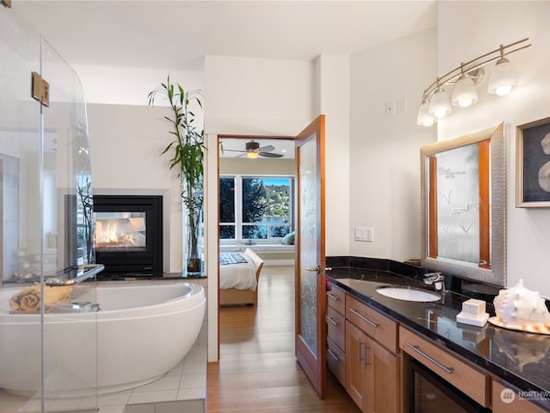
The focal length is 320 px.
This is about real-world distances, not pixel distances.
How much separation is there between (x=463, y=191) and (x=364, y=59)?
1.61 metres

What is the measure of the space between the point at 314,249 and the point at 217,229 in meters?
0.99

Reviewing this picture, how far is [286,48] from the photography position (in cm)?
293

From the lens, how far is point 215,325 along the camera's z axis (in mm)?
2958

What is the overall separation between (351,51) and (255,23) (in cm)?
99

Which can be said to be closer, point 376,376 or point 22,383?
point 22,383

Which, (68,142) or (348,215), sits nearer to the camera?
(68,142)

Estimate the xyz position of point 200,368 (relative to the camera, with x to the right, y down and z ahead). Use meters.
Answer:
(-0.62, 1.34, 2.59)

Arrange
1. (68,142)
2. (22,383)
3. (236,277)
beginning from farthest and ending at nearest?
(236,277) > (68,142) > (22,383)

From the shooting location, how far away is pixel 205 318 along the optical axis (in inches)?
117

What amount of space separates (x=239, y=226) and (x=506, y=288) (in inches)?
261

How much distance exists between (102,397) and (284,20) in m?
3.08

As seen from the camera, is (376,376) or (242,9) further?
(242,9)

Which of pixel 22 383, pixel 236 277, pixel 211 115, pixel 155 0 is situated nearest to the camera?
pixel 22 383

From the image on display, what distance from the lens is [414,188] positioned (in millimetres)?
2702

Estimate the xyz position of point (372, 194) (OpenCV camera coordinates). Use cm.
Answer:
(88, -10, 290)

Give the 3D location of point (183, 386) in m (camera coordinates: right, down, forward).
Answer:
(-0.68, 1.32, 2.31)

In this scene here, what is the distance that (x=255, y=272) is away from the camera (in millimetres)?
4582

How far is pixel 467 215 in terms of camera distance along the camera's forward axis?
204 cm

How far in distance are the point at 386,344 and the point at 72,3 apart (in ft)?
10.2

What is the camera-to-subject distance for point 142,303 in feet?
9.46

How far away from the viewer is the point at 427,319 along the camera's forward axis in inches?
60.6

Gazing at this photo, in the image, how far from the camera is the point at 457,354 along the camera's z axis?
126 centimetres
